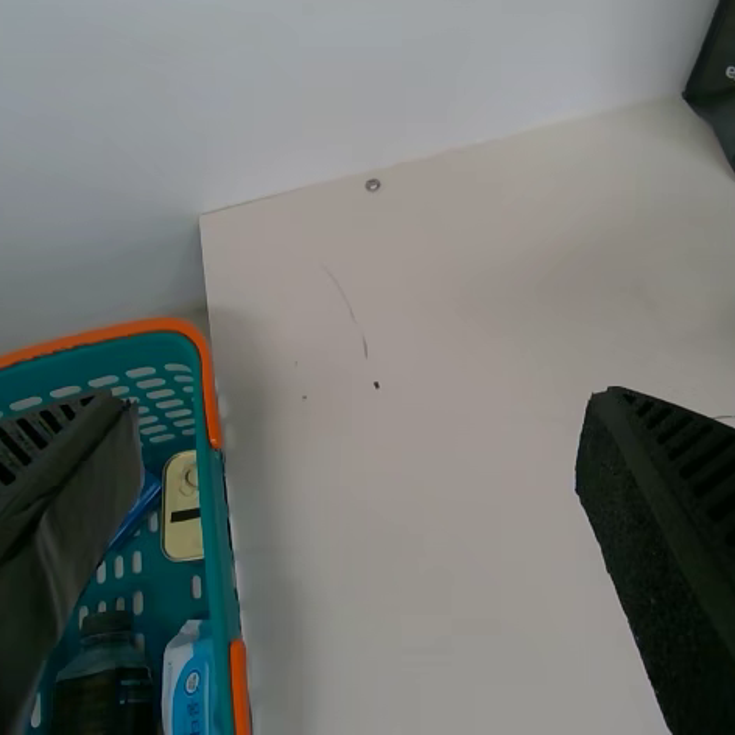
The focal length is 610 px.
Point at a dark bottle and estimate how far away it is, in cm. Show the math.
Position in the image: (105, 673)
Opposite edges: (59, 671), (148, 671)
Size in the image = 148 − 59 = 89 px
Actual size ≈ 6.8 cm
Depth = focal length × actual size / size in the image = 610 × 6.8 / 89 = 46.6 cm
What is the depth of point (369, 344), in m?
0.500
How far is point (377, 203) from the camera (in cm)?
56.8
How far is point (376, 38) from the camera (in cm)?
47.2
